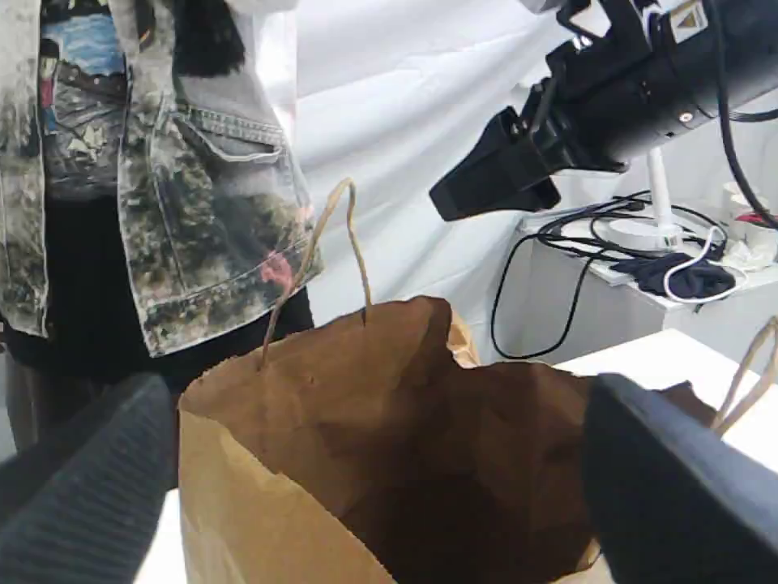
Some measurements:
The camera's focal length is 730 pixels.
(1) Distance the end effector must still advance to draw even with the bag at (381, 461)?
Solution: 26.5 cm in the pointing direction.
